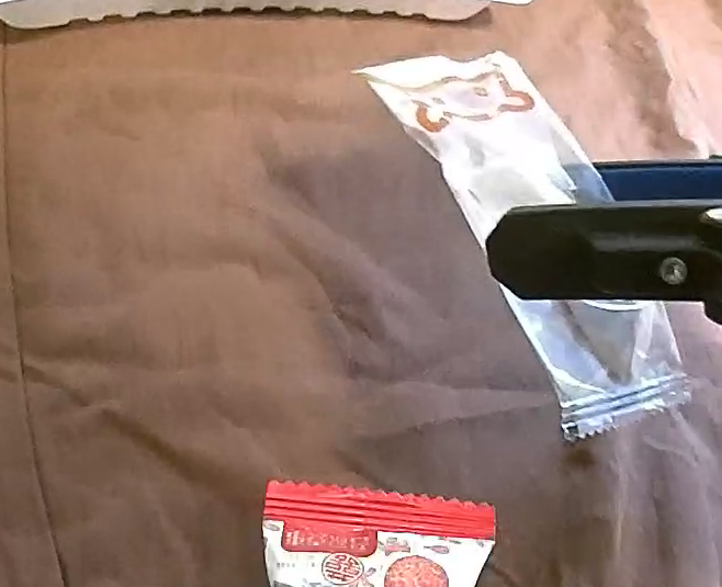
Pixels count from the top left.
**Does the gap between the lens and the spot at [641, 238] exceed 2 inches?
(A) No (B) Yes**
B

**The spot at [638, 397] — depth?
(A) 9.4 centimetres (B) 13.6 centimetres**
B

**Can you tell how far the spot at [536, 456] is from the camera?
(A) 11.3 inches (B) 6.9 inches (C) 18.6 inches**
B

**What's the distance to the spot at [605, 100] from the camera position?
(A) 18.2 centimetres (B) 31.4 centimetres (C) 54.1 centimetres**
B

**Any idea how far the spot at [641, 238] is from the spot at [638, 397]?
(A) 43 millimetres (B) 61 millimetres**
A

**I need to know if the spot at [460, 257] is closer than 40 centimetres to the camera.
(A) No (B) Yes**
B

